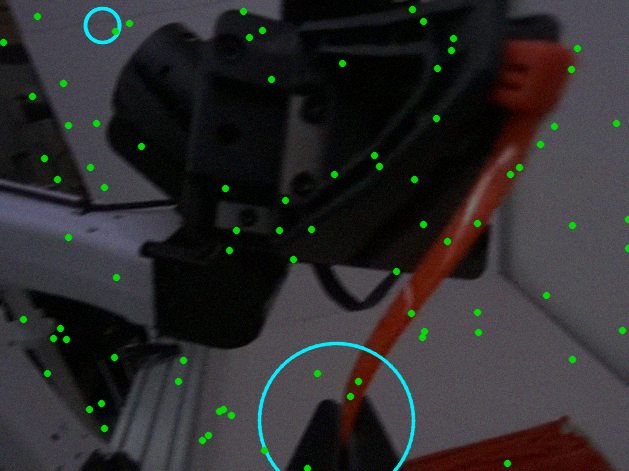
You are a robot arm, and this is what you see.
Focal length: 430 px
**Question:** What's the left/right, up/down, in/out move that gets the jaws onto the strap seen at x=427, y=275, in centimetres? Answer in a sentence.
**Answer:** Travel 1.3 cm to the right, 4.2 cm up and 1.1 cm back.

